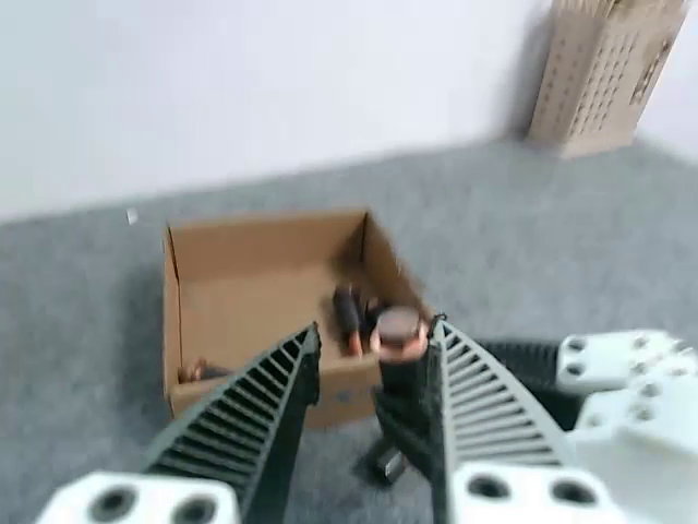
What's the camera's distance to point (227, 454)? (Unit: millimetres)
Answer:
I'd say 87mm.
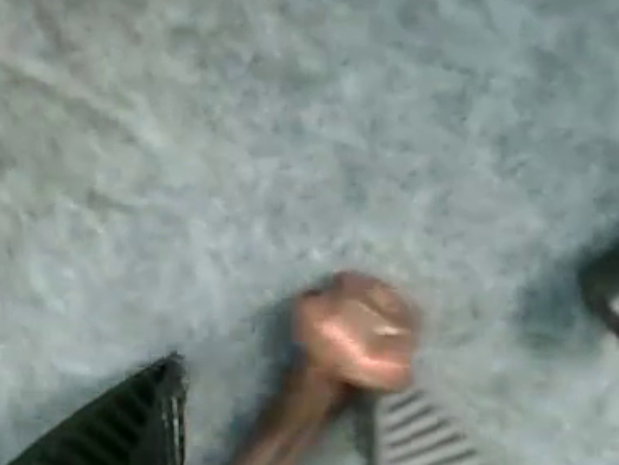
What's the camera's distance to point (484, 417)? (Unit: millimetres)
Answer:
I'd say 131mm.
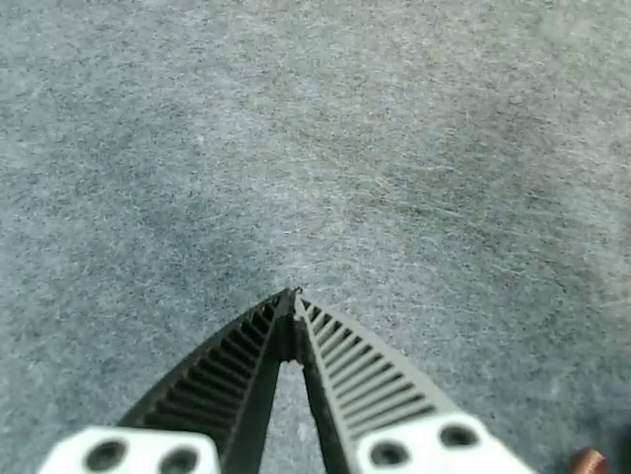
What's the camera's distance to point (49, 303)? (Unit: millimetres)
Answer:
I'd say 183mm.
